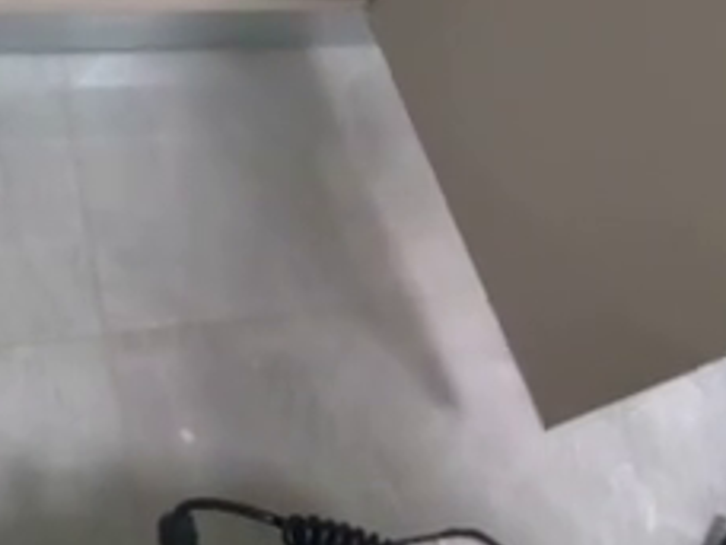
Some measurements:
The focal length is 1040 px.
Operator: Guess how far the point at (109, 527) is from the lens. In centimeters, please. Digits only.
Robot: 81.3
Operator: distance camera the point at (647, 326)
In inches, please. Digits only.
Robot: 28.3
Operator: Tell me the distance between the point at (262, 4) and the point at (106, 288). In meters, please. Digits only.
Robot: 0.274
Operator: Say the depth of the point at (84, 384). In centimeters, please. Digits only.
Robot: 84.8
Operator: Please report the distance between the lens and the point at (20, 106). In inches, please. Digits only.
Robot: 35.9
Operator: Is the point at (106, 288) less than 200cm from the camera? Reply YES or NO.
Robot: YES.
